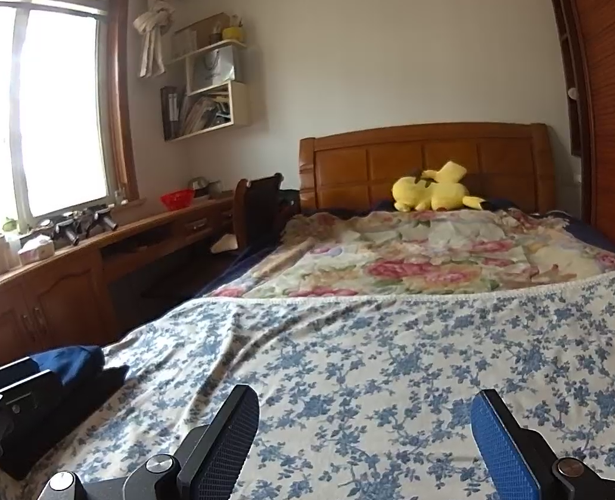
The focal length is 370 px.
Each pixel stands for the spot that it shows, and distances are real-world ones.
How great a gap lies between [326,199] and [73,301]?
1469 millimetres

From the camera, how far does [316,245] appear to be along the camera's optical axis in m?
1.645

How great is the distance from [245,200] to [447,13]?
162.2cm

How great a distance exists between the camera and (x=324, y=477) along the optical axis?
38.5 centimetres

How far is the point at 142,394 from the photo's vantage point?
0.632m

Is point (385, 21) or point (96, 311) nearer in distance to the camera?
point (96, 311)

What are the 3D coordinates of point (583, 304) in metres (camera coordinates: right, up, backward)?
(0.616, -0.108, -0.647)

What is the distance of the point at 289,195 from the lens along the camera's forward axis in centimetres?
224.3

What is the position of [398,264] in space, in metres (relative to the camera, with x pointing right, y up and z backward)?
(0.315, -0.047, -1.243)

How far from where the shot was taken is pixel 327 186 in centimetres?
214.6

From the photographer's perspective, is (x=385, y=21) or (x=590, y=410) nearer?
(x=590, y=410)

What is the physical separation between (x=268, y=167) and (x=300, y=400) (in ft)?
6.548

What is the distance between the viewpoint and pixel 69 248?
1253mm

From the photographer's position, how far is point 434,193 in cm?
177.3

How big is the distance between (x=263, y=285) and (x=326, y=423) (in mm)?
742

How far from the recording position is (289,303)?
100.5cm

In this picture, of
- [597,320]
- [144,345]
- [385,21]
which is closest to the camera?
[597,320]

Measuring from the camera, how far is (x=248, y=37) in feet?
7.181

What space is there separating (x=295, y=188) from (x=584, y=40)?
1885 millimetres

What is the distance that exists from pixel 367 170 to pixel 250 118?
0.888 metres

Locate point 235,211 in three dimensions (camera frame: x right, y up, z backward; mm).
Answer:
(-317, 171, -1579)

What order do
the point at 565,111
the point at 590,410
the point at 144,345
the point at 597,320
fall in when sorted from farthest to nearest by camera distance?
the point at 565,111 → the point at 144,345 → the point at 597,320 → the point at 590,410

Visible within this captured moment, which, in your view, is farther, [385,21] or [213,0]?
[213,0]
